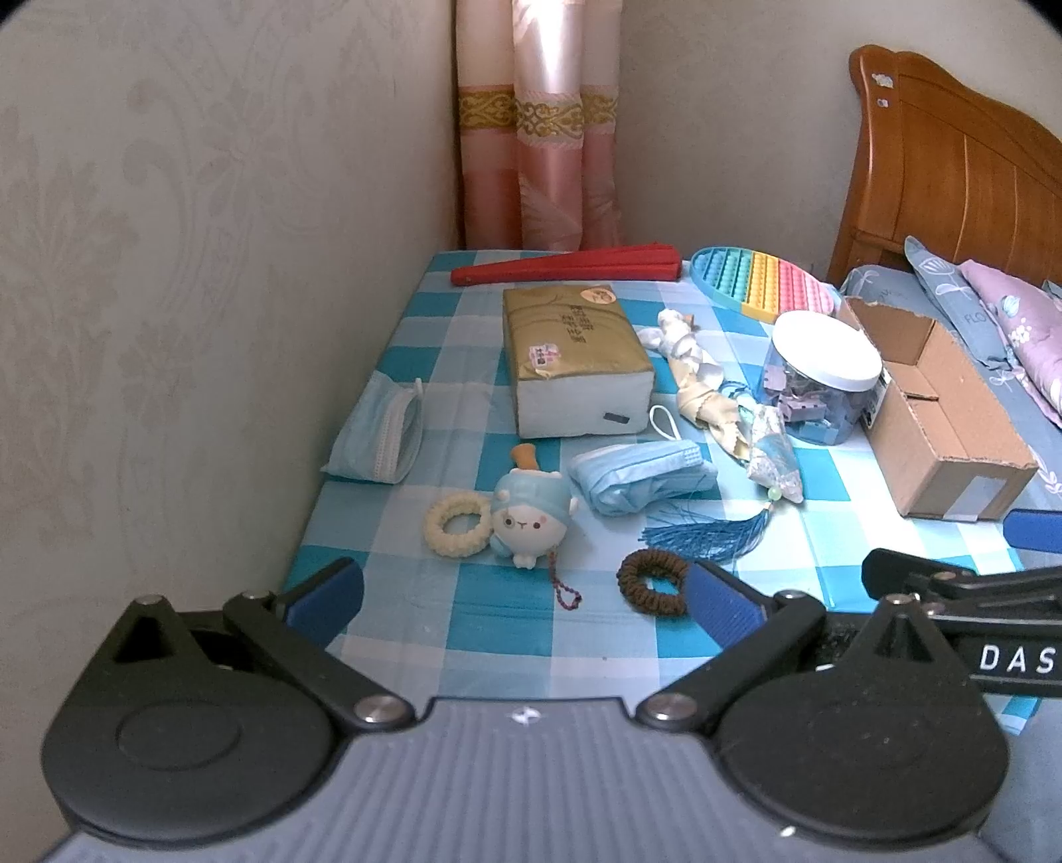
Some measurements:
(1) What's the minimum gripper opening that fits around the blue mask at (x=378, y=441)? A rough figure will do. Say it as you would aloud.
Solution: five centimetres
(2) Can you tell me whether the rainbow pop toy or the blue mask at (x=378, y=441) is closer to the camera?
Solution: the blue mask
